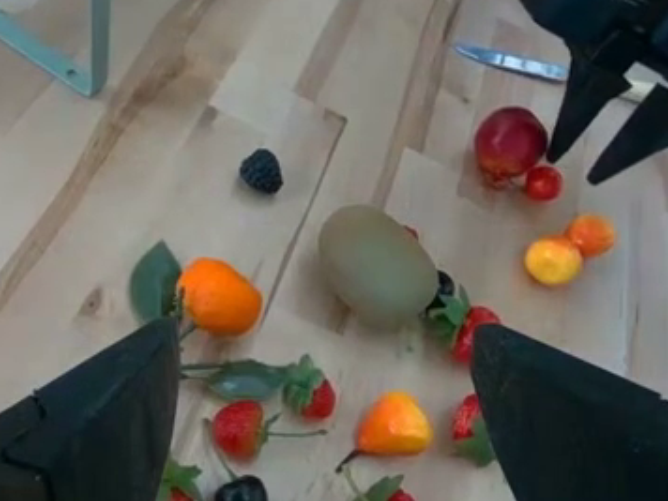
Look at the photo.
For the kiwi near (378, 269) to end up at the blackberry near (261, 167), does it shift right or left?
left
Tell me which is closer to the gripper's fingertips, the leaf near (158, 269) or the red apple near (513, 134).
the leaf
Answer down or up: on screen, which way is the red apple from the kiwi?
up
Up or down: where is the kiwi in the image relative to the blackberry?
down
